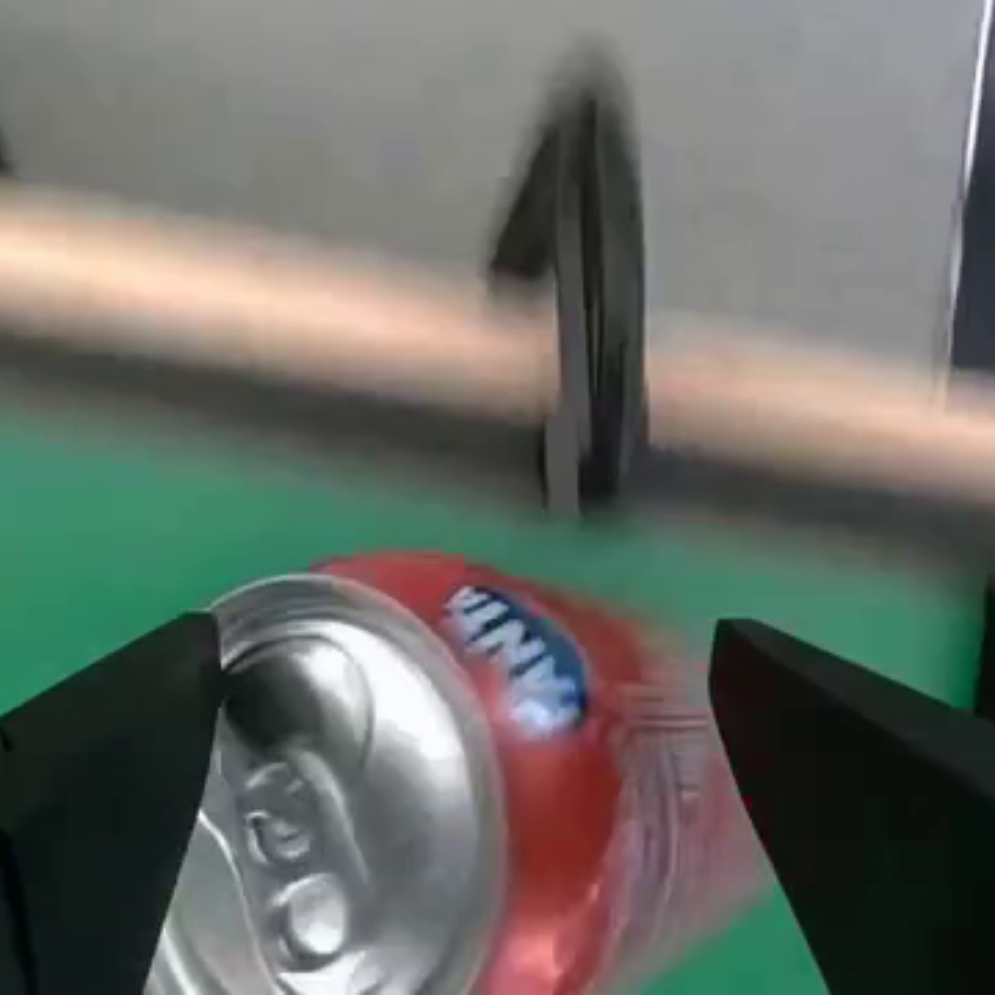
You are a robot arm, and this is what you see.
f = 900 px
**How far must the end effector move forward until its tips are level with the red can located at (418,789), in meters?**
Roughly 0.005 m.

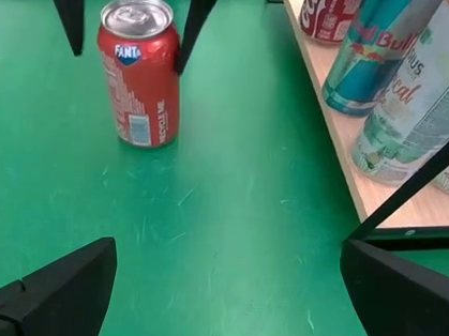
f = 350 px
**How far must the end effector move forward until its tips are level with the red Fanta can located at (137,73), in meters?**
Roughly 0.187 m.

